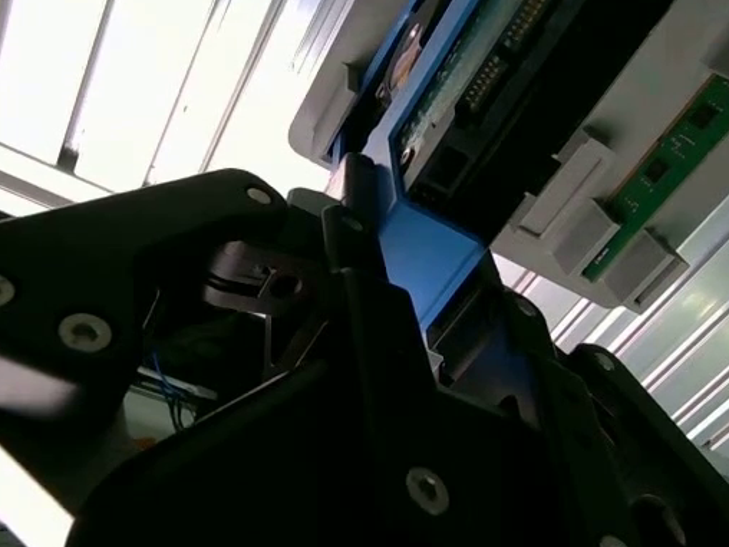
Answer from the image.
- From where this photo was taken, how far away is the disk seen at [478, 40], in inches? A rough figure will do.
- The disk seen at [478, 40] sits about 5 in away.
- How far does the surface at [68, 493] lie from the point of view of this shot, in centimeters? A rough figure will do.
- 6 cm from the camera.
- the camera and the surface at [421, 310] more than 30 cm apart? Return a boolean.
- false
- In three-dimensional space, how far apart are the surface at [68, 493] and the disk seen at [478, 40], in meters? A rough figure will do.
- About 0.11 m.
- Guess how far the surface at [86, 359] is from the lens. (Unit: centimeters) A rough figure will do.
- 6 cm, roughly.
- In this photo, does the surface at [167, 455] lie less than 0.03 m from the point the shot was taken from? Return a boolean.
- false
